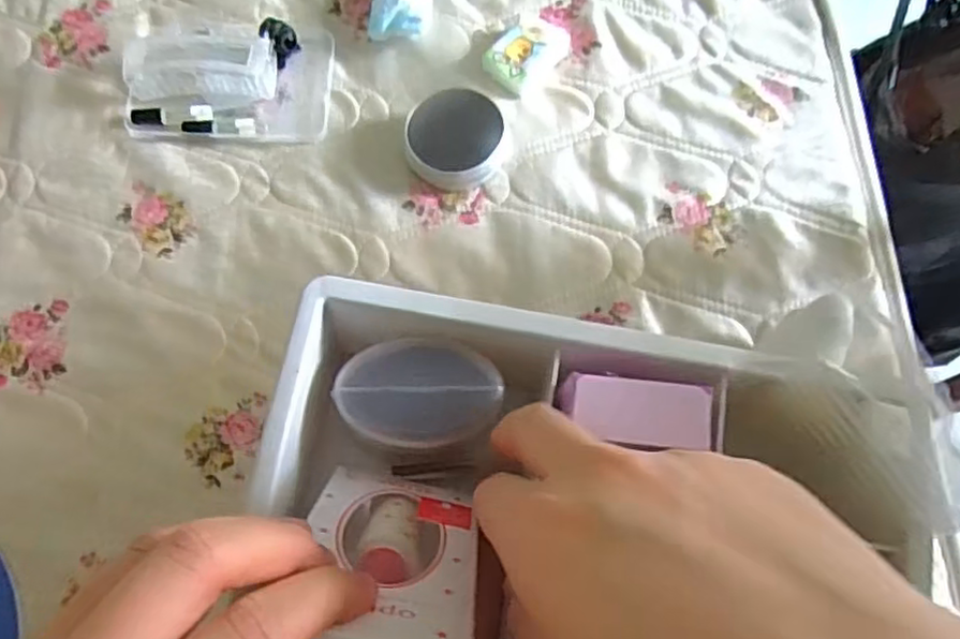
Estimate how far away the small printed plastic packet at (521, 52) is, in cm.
61.1
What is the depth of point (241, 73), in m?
0.592
